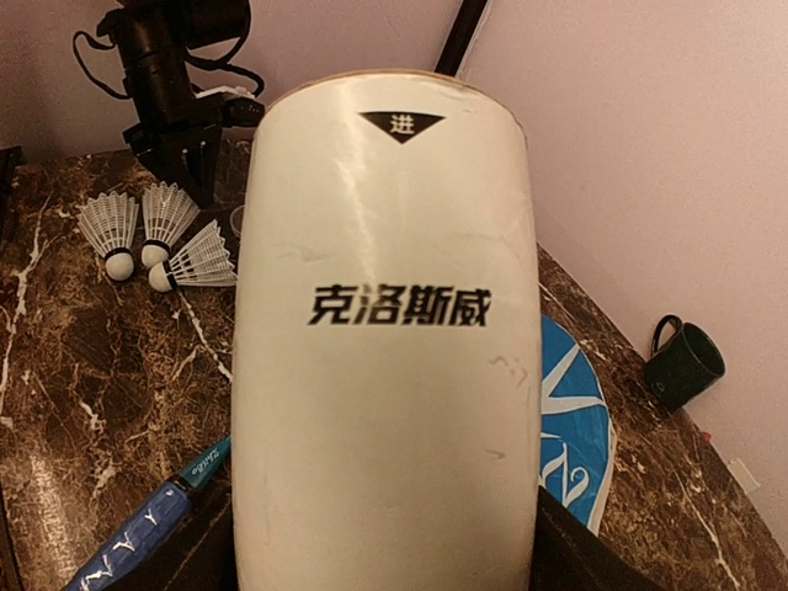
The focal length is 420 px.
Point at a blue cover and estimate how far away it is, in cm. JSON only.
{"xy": [579, 437], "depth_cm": 35.5}
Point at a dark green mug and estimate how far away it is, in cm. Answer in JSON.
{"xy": [685, 366], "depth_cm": 42.2}
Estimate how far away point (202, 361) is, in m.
0.315
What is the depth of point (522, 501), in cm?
6.6
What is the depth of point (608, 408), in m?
0.427
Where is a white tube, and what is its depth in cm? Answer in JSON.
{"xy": [387, 390], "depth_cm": 5.9}
